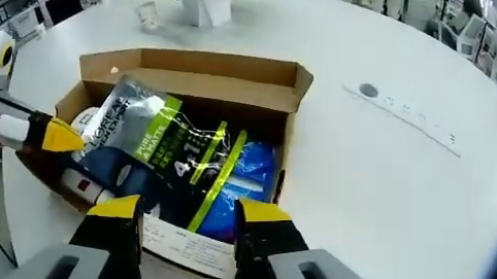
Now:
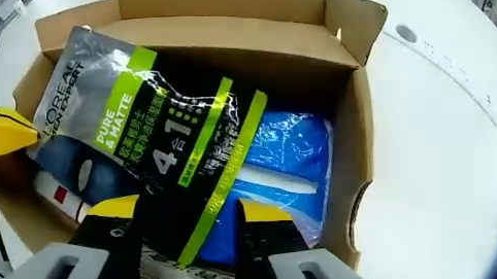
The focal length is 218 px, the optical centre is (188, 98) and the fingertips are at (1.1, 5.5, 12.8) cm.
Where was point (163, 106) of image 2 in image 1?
[184, 134]
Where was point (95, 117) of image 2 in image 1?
[137, 137]
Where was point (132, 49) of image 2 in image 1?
[164, 96]
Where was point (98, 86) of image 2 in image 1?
[140, 118]
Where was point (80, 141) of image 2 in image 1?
[124, 152]
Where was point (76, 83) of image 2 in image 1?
[124, 113]
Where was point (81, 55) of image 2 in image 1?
[129, 94]
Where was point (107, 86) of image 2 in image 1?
[147, 119]
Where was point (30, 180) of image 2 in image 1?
[60, 173]
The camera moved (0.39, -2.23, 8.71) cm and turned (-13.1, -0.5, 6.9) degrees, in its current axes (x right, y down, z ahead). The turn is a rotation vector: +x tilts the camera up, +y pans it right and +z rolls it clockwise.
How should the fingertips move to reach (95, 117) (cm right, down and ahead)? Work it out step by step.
Same point in image 1: (137, 137)
Lens distortion: too large to triangulate
Depth ≈ 13.9 cm
Right of the camera ≈ -6.3 cm
Down from the camera ≈ 1.3 cm
Offset = (right, down, depth) - fingertips = (-6.3, 1.3, 13.9) - (1.1, 5.5, 12.8) = (-7.4, -4.2, 1.1) cm
If I closed now, would that point be between the fingertips? no
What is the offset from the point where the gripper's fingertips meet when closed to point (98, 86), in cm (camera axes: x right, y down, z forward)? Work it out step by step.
Same point in image 1: (140, 118)
Lens distortion: too large to triangulate
Depth ≈ 14.2 cm
Right of the camera ≈ -6.2 cm
Down from the camera ≈ -0.8 cm
Offset = (right, down, depth) - fingertips = (-6.2, -0.8, 14.2) - (1.1, 5.5, 12.8) = (-7.3, -6.3, 1.4) cm
If I closed now, would that point be between the fingertips? no
